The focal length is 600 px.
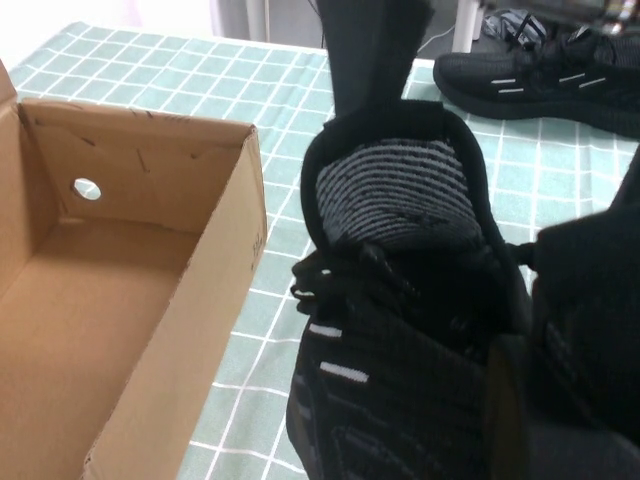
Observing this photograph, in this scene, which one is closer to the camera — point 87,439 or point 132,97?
point 87,439

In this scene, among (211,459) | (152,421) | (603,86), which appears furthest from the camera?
(603,86)

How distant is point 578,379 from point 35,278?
510 mm

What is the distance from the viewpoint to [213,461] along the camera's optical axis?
408 millimetres

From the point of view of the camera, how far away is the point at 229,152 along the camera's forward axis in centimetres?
48.7

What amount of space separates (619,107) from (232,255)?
452mm

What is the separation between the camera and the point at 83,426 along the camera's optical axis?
426 millimetres

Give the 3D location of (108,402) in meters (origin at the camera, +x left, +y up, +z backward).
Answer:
(0.150, -0.111, -0.439)

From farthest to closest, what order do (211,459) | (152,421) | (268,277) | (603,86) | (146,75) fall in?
(146,75), (603,86), (268,277), (211,459), (152,421)

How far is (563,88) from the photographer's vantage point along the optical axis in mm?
655

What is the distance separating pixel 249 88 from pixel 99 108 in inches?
11.16

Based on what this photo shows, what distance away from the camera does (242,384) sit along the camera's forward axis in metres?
0.449

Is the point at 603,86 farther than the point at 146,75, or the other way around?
the point at 146,75

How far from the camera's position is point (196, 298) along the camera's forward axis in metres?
0.386

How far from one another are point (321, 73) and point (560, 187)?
0.332 meters

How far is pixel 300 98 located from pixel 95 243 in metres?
0.306

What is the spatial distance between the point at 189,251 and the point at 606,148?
1.444 feet

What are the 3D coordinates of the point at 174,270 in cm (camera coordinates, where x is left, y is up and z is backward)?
(12.4, -2.0, -52.9)

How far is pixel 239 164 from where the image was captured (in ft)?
1.445

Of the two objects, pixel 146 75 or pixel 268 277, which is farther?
pixel 146 75

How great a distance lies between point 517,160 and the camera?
629 millimetres

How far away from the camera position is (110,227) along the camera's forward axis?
57.1 cm

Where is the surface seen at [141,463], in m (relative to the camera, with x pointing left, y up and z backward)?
(0.097, -0.119, -0.337)
